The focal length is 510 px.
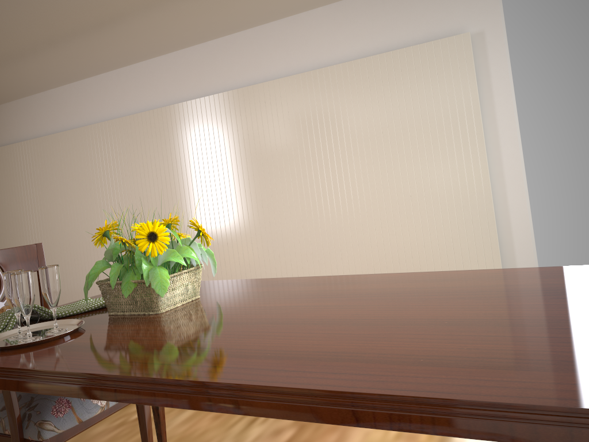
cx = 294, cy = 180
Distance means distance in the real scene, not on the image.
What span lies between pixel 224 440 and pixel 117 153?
353 cm

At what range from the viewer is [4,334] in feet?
3.78

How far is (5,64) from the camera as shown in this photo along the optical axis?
4.53m

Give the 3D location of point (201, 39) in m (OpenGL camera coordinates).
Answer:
(-0.83, 1.25, -4.52)

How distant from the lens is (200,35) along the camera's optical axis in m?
4.41

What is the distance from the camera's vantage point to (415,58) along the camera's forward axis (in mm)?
3697

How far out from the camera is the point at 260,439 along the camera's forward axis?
212cm

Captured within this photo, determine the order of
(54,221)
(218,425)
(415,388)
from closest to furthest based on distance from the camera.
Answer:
1. (415,388)
2. (218,425)
3. (54,221)

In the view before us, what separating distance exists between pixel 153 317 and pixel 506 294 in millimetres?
754

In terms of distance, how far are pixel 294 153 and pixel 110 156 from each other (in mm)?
2065

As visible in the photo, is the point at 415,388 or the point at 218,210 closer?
the point at 415,388

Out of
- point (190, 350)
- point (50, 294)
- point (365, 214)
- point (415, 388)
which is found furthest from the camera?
point (365, 214)

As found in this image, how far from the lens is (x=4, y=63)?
448cm

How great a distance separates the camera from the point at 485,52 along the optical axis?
140 inches

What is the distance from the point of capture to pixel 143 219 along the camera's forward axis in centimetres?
494

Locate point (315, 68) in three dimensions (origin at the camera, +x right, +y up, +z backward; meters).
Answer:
(0.17, 0.91, -4.13)

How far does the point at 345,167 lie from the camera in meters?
3.97

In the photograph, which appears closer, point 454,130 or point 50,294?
point 50,294

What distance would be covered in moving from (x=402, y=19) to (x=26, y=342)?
342cm

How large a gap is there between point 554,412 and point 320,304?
61cm

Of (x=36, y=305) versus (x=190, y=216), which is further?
(x=190, y=216)

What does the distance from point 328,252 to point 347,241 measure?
0.61ft

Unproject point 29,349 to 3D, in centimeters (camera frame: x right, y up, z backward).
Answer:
(-53, -34, -101)
